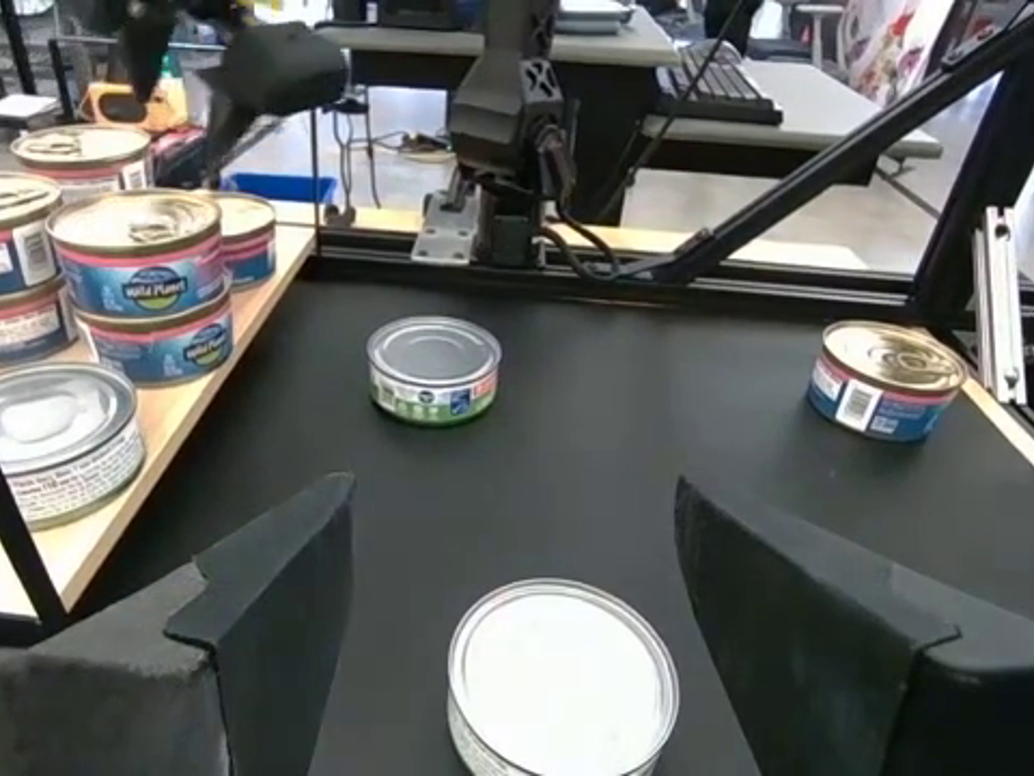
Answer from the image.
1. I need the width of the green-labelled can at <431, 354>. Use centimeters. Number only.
7.8
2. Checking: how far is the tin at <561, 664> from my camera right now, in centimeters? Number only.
26.4
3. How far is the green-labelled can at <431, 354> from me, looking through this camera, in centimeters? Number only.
44.8
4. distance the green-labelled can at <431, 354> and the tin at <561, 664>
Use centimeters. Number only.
23.0
